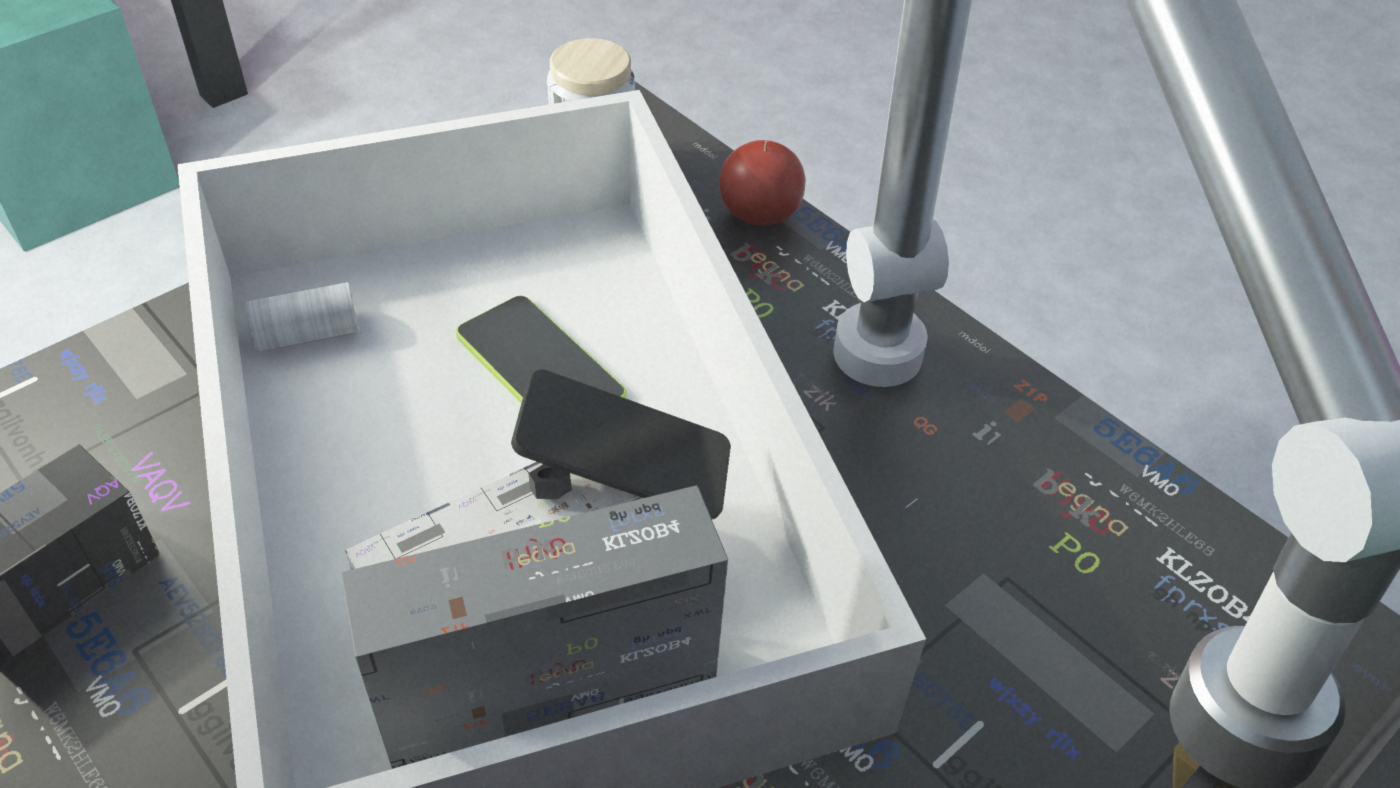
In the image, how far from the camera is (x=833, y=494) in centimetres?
82.9

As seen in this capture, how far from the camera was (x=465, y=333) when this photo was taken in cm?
107.0

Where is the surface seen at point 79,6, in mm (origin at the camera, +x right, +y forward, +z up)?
(-959, 1933, 599)

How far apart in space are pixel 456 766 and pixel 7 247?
1.781m

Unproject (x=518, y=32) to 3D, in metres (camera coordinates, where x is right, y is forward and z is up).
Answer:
(-0.374, 2.577, 0.745)

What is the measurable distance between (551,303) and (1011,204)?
136.1 centimetres

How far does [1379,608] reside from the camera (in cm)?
92.7

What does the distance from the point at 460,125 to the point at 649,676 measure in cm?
53.5

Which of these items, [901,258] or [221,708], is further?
[901,258]

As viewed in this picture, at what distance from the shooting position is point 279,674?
84.7 cm

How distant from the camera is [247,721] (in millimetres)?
704

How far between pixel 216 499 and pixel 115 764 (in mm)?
184

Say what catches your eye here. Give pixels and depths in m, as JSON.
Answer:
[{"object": "cylinder", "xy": [301, 316], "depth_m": 1.038}, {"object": "phone", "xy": [528, 347], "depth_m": 1.062}]

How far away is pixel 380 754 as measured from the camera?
0.818 m

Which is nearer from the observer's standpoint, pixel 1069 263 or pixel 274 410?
pixel 274 410

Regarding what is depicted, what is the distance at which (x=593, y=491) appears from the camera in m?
0.877

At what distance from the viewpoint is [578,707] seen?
31.55 inches

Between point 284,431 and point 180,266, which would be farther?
point 180,266
